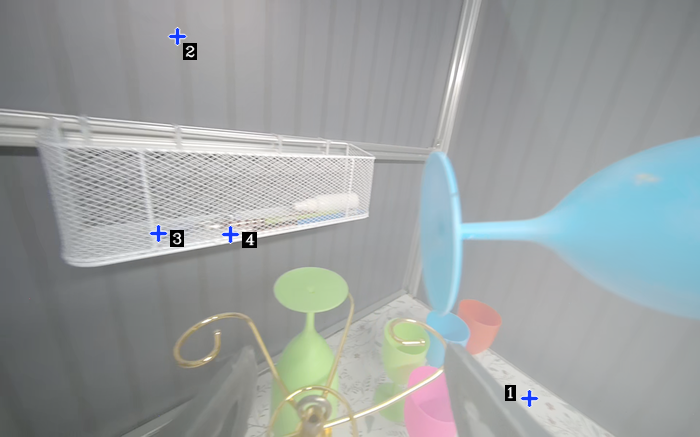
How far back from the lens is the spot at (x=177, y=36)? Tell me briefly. Maybe 12.3 inches.
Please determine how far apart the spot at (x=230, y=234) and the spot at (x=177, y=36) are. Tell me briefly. About 9.7 inches, straight-line.
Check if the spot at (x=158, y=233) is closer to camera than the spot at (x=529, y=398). Yes.
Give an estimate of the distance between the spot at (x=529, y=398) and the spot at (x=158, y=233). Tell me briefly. Best guess: 30.1 inches.
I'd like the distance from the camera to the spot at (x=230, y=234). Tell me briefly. Roughly 12.3 inches.
